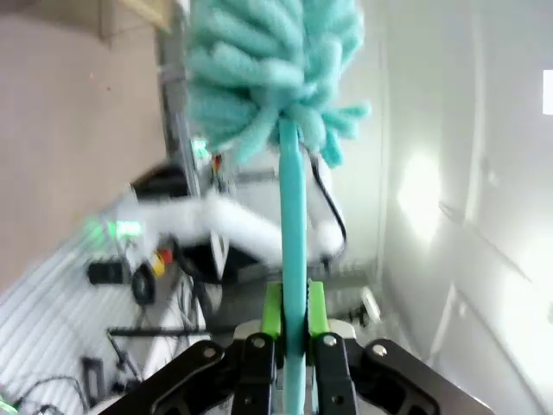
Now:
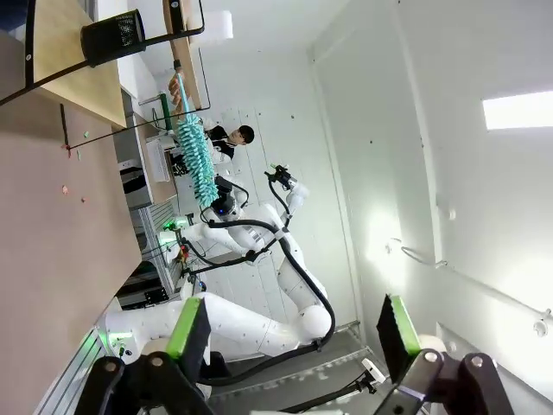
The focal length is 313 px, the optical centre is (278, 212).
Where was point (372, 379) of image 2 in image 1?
[366, 316]
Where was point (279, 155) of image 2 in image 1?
hidden
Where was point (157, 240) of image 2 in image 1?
[190, 147]
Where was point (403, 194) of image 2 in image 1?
[446, 146]
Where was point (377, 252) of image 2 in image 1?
[408, 197]
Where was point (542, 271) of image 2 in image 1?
out of view
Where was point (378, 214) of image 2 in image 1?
[418, 162]
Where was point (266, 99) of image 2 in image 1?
hidden
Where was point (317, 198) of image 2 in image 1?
[361, 131]
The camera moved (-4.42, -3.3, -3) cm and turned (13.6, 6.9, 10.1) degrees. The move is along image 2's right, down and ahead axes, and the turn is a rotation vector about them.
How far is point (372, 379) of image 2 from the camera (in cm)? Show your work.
Match in image 1: (366, 316)
Lens distortion: too large to triangulate
Estimated depth ≈ 60.3 cm
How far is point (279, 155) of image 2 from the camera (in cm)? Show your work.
Match in image 1: hidden, so can't triangulate
Estimated depth ≈ 357.0 cm
